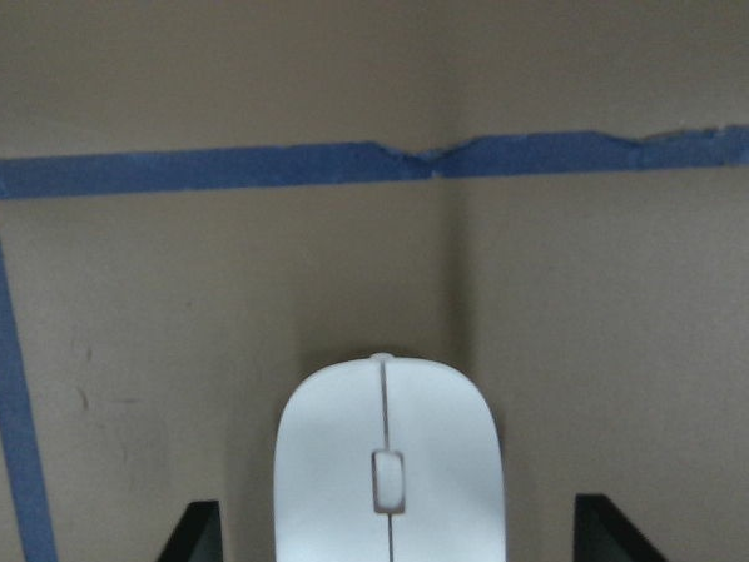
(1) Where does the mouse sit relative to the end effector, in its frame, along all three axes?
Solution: left by 0.002 m, up by 0.016 m, back by 0.017 m
